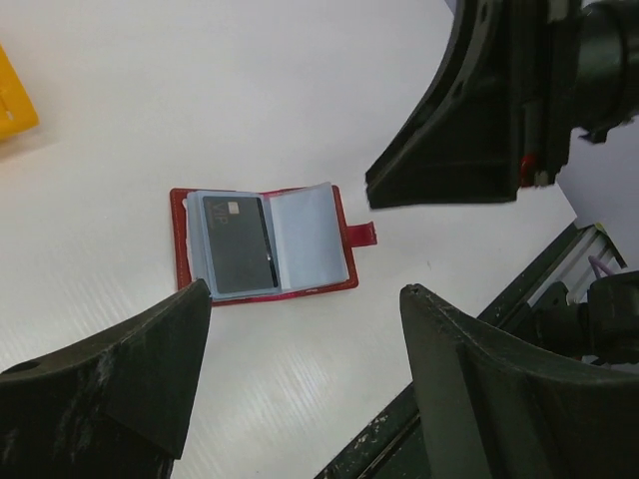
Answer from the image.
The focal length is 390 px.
[request] Does the surface at (280, 324) lie farther from the camera than the surface at (25, 331)?
A: No
B: Yes
[reply] B
[request] Would the surface at (456, 368) be farther from the viewpoint than the surface at (606, 336)?
A: Yes
B: No
[reply] B
[request] Give me the direct distance from the surface at (280, 324) to the surface at (456, 368).
A: 45.3 cm
B: 26.5 cm
[reply] B
[request] What's the distance from my viewpoint to the surface at (142, 240)?
A: 60.9 cm
B: 30.6 cm
[reply] B
